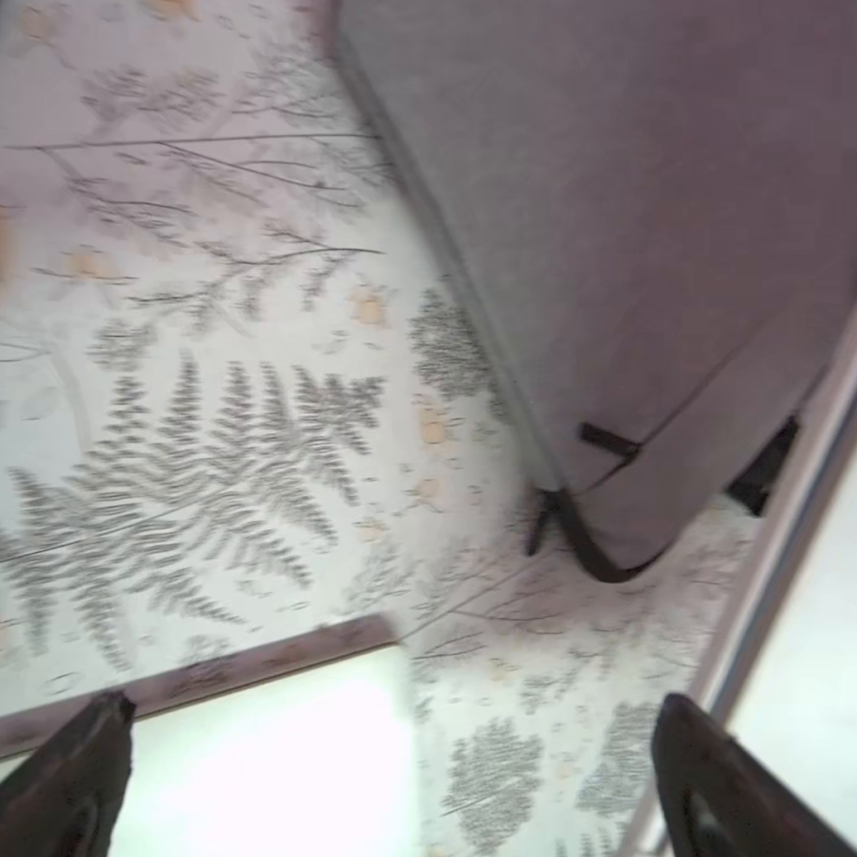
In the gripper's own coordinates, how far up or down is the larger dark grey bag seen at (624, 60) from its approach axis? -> Up 10.2 cm.
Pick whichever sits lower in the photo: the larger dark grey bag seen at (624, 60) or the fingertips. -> The fingertips.
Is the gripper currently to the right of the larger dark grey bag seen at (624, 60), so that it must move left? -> No.
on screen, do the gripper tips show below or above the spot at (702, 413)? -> Below.
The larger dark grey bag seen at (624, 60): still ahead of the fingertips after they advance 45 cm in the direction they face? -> No.
